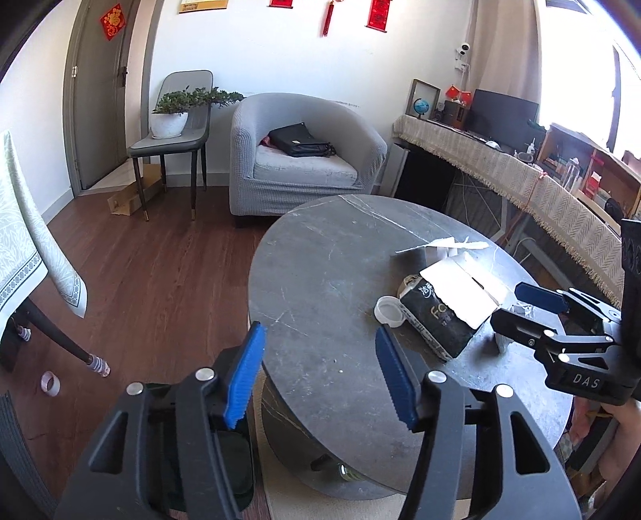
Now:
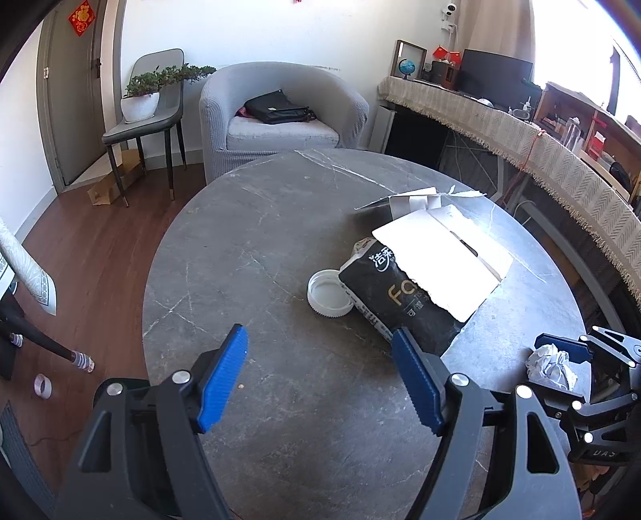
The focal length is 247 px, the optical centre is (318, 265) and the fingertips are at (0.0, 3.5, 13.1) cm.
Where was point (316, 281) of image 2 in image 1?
[380, 303]
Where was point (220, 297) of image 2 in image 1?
[313, 312]
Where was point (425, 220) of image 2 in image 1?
[451, 265]
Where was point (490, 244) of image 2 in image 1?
[493, 279]
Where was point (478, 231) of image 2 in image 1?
[484, 270]
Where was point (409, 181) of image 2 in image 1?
[430, 228]
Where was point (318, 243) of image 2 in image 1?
[374, 276]
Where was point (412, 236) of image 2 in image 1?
[444, 276]
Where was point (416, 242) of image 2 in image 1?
[446, 279]
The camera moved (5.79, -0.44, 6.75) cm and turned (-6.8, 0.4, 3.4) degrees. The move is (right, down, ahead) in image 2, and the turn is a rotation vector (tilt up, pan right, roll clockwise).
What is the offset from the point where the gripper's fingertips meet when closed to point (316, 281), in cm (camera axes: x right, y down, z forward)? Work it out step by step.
In image 1: (380, 303)
Lens distortion: small
Corrected for the turn = (380, 303) rotated by (6.8, -0.4, -3.4) degrees = (379, 270)
Disparity in x = 379 - 316 = 63 px
Pixels from centre = 379 - 318 = 61 px
Depth = (focal length * move right - pixels from centre * move ahead) / disparity = (247 * 5.79 - 61 * 6.75) / 63 = (1430.13 - 411.75) / 63 = 1018.38 / 63 = 16.2 cm
Right of the camera = (x - centre x) * depth / focal length = (316 - 318) * 16.2 / 247 = -0.1 cm
Down from the camera = (y - centre y) * depth / focal length = (281 - 265) * 16.2 / 247 = 1.0 cm
Offset = (right, down, depth) - fingertips = (-0.1, 1.0, 16.2) - (0.0, 3.5, 13.1) = (-0.1, -2.5, 3.1) cm
Would closing now pinch that exact spot? no
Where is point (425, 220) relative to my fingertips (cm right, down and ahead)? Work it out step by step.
In image 1: (451, 265)
Lens distortion: too large to triangulate
Depth by eye: about 14.9 cm
Right of the camera: about 7.0 cm
Down from the camera: about -2.9 cm
Offset = (right, down, depth) - fingertips = (7.0, -2.9, 14.9) - (0.0, 3.5, 13.1) = (7.0, -6.4, 1.8) cm
Would closing now pinch that exact spot? no
